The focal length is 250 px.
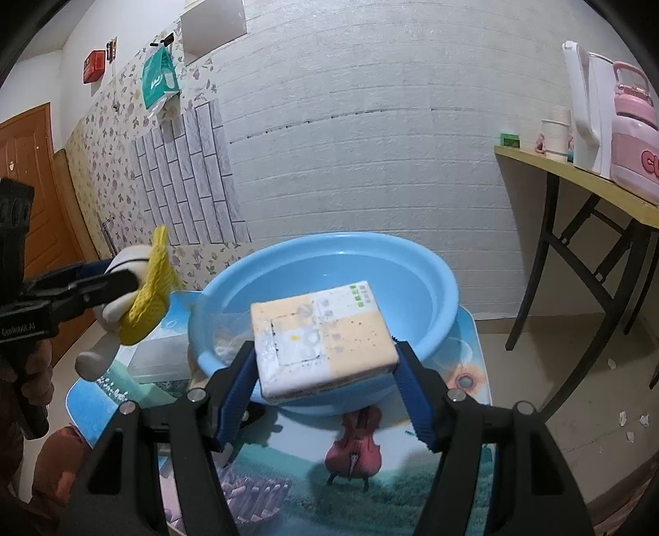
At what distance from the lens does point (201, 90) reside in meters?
0.66

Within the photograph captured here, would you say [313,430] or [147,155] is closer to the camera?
[313,430]

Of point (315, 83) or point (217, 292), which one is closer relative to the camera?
point (217, 292)

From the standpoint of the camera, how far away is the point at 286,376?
0.323 feet

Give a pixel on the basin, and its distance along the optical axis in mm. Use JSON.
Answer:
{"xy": [433, 272], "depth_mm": 234}

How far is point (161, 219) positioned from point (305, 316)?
4.145 feet

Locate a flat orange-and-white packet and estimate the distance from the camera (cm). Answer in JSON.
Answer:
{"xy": [321, 334], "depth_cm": 11.0}

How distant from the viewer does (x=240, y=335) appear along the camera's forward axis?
0.18 meters

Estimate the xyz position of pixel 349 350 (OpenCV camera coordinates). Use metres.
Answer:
(0.009, 0.031, 0.105)

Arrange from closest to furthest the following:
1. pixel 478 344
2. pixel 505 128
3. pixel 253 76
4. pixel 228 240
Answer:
pixel 478 344, pixel 505 128, pixel 253 76, pixel 228 240

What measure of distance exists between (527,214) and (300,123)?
0.79 m

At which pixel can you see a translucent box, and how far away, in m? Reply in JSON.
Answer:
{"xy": [157, 351], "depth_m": 0.272}

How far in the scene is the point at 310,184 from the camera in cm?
78.7

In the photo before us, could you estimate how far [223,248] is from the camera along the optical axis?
1.02 meters

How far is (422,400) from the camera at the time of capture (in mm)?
75

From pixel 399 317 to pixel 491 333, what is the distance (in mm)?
891

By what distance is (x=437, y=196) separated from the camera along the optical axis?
2.290 ft

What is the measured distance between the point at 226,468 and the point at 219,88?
1.01 metres

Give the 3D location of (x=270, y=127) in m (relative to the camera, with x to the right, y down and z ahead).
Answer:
(-0.184, -0.492, 0.704)

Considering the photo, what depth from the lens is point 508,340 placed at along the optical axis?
2.607 feet
